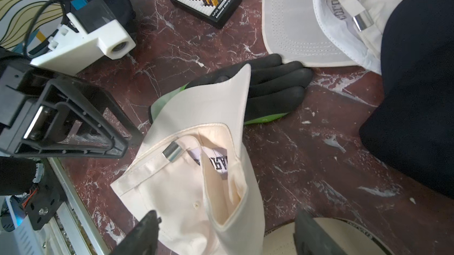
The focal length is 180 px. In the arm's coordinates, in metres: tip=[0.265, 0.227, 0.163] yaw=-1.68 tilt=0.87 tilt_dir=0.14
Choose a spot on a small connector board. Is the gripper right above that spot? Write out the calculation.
Small connector board: pixel (210, 0)
Spot straight below the gripper: (259, 204)
Offset right in the picture ≈ -0.066 m
Offset up in the picture ≈ 0.320 m
Picture right, in the arm's axes = (cos(yaw), sin(yaw)) = (cos(-1.68), sin(-1.68)) = (-0.109, -0.994)
Picture up, in the arm's axes = (-sin(yaw), cos(yaw)) = (0.994, -0.109)
Move = offset right × picture right + offset up × picture up = -0.066 × (-0.109, -0.994) + 0.320 × (0.994, -0.109) = (0.325, 0.031) m
Goal = tip + move = (0.265, 0.227) + (0.325, 0.031) = (0.590, 0.258) m
Distance to move = √(0.325² + 0.031²) = 0.326 m
Lined up (within 0.02 m)? 0.326 ≥ 0.02, so no
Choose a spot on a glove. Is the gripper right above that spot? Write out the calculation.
Glove: pixel (278, 82)
Spot straight below the gripper: (259, 204)
Offset right in the picture ≈ 0.038 m
Offset up in the picture ≈ 0.141 m
Picture right, in the arm's axes = (cos(yaw), sin(yaw)) = (cos(-1.68), sin(-1.68)) = (-0.109, -0.994)
Picture up, in the arm's axes = (-sin(yaw), cos(yaw)) = (0.994, -0.109)
Move = offset right × picture right + offset up × picture up = 0.038 × (-0.109, -0.994) + 0.141 × (0.994, -0.109) = (0.136, -0.053) m
Goal = tip + move = (0.265, 0.227) + (0.136, -0.053) = (0.401, 0.174) m
Distance to move = √(0.136² + (-0.053)²) = 0.146 m
Lined up (within 0.02 m)? 0.146 ≥ 0.02, so no
